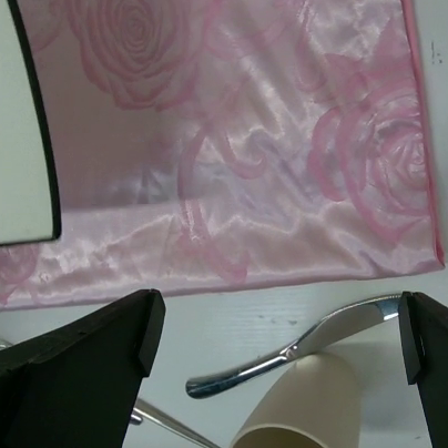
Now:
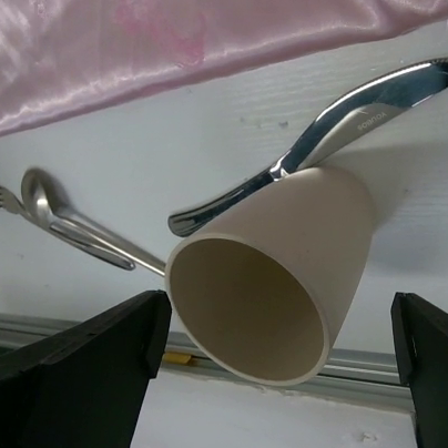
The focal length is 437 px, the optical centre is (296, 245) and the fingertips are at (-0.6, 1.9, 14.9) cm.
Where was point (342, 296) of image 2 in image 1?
out of view
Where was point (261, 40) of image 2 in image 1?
[289, 271]
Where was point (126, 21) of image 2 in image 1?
[187, 246]
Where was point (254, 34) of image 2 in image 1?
[285, 267]
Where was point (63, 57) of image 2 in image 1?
[126, 261]
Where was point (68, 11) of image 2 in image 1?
[138, 234]
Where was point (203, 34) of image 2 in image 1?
[247, 263]
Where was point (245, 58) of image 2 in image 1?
[277, 280]
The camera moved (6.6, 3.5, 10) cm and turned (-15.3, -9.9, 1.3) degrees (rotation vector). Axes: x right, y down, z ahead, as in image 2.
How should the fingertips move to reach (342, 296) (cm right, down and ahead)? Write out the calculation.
Same point in image 1: out of view, so can't triangulate
Estimated depth ≈ 17.7 cm
Right of the camera = (x − centre x) × depth ÷ focal length = (342 − 296) × 17.7 ÷ 437 = 1.9 cm
Down from the camera = (y − centre y) × depth ÷ focal length = (296 − 245) × 17.7 ÷ 437 = 2.1 cm
From the fingertips = (right, down, depth) − fingertips = (1.9, 2.1, 17.7) − (-0.6, 1.9, 14.9) = (2.5, 0.2, 2.8) cm
If I closed now, would that point be between the fingertips? no
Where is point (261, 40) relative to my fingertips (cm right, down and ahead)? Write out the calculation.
Same point in image 1: (289, 271)
Lens distortion: small
Without the rotation = (289, 271) rotated by (15.3, 9.9, -1.3) degrees = (365, 152)
Parallax in y = 152 − 40 = 112 px
Pixels from centre = 152 − 245 = -93 px
Depth = (focal length × move down − pixels from centre × move ahead) ÷ parallax = (437 × 3.5 − (-93) × 10) ÷ 112 = (1529.5 − (-930)) ÷ 112 = 2459.5 ÷ 112 = 22.0 cm
Right of the camera = (x − centre x) × depth ÷ focal length = (261 − 296) × 22.0 ÷ 437 = -1.8 cm
Down from the camera = (y − centre y) × depth ÷ focal length = (40 − 245) × 22.0 ÷ 437 = -10.3 cm
From the fingertips = (right, down, depth) − fingertips = (-1.8, -10.3, 22.0) − (-0.6, 1.9, 14.9) = (-1.2, -12.2, 7.1) cm
If I closed now, would that point be between the fingertips? no
